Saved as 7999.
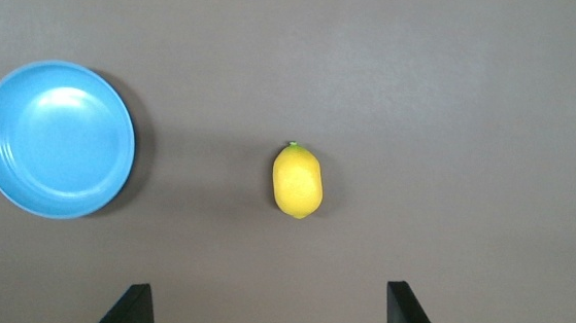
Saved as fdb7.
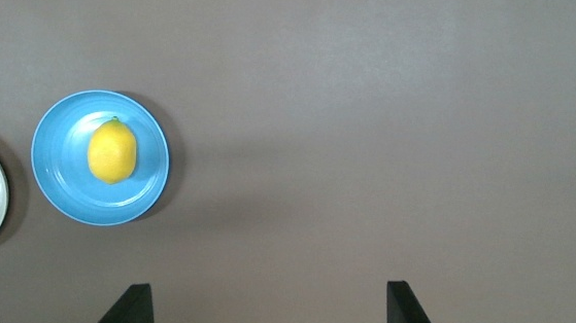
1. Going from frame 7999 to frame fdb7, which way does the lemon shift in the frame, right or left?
left
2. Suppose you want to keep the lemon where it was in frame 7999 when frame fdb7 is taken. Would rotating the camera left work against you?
no
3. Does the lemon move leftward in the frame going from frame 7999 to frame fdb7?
yes
